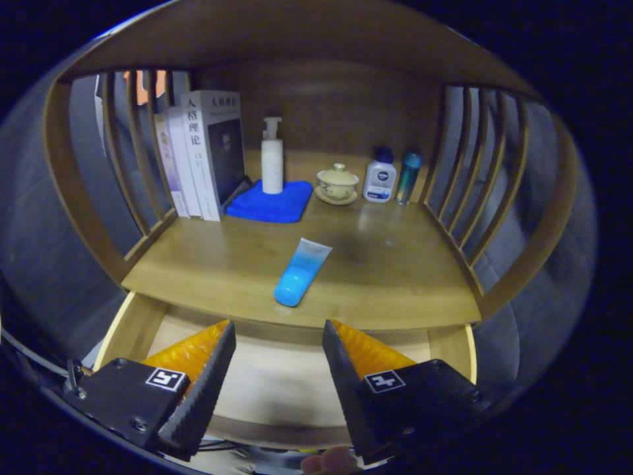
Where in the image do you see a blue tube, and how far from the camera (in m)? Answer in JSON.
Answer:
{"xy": [301, 272], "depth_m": 0.233}

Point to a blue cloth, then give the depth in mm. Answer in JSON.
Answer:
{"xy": [270, 201], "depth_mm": 385}

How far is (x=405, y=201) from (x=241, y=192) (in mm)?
368

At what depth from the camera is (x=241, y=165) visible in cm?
40.7

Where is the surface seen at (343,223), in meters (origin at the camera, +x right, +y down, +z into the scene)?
(0.048, -0.029, 0.373)

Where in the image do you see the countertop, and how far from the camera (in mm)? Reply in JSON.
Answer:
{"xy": [385, 264], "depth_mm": 291}

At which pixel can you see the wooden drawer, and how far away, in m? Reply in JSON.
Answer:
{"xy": [128, 330], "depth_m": 0.178}

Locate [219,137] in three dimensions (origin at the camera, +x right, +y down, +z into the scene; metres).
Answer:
(-0.154, -0.195, 0.290)

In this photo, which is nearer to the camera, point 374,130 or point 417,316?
point 417,316

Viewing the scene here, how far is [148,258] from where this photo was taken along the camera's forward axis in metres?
0.252

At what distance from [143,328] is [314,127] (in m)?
0.520

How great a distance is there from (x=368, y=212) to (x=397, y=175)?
135 millimetres

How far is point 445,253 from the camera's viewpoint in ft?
1.052

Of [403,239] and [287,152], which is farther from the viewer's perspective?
[287,152]

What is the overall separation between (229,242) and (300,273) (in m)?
0.142

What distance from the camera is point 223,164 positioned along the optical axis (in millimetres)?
328

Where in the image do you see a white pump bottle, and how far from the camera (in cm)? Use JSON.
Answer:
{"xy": [271, 158], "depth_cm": 37.8}

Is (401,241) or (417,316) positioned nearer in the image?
(417,316)

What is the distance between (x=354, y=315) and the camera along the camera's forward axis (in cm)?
21.9

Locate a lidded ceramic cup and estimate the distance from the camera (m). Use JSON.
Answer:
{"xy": [337, 183], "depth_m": 0.376}

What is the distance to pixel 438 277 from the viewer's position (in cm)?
27.2

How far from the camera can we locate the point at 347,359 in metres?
0.093

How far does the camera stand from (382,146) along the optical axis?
1.289 ft
